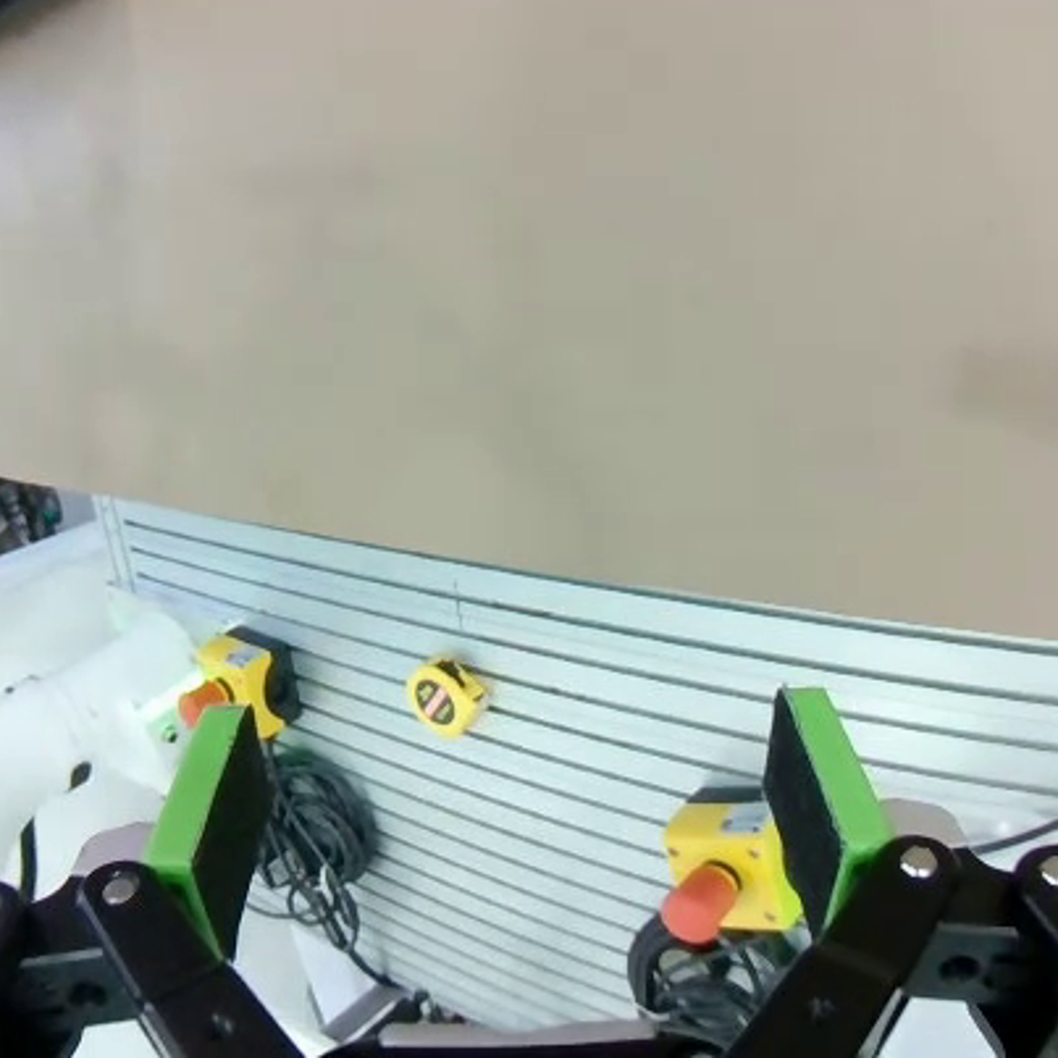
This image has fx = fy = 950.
Question: What gripper opening do I need for the yellow tape measure located at (x=444, y=697)? Round it.
Answer: About 2 inches across.

Question: What's the camera depth reading for the yellow tape measure located at (x=444, y=697)? Round it.
Answer: That's 28 inches.

